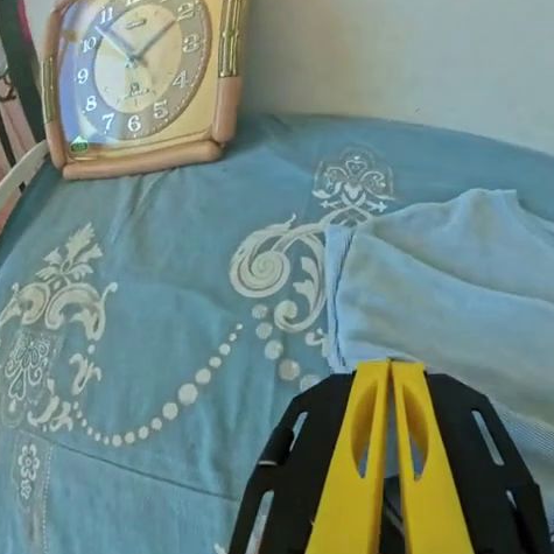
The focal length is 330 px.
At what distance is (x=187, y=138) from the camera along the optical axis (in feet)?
1.748

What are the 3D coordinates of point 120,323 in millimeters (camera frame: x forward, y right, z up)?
(369, -182, -42)

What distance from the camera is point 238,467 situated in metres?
0.247

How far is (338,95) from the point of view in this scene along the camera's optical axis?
1.843 ft

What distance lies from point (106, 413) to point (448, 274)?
1.247ft

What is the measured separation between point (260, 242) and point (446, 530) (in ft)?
1.209

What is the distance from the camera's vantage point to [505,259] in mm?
319

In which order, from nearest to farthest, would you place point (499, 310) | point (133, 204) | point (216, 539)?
point (216, 539) → point (499, 310) → point (133, 204)

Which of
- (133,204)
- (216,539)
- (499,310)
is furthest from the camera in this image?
(133,204)

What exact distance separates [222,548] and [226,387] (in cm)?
14.0

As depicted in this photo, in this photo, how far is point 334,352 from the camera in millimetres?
283

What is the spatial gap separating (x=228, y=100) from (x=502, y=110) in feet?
1.478

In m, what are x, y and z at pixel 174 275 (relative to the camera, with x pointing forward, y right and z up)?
(0.393, -0.121, 0.006)

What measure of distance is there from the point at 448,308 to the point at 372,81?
45.0 cm

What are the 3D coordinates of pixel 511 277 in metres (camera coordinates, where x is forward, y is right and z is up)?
(0.303, 0.253, 0.014)

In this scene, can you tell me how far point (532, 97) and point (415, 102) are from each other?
0.682ft

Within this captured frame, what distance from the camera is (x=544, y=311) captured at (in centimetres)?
24.4

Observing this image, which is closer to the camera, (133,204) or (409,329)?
(409,329)

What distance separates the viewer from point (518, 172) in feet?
1.424

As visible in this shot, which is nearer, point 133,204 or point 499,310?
point 499,310

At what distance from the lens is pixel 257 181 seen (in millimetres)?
474

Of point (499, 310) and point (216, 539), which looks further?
point (499, 310)

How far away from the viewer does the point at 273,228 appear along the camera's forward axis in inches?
16.17
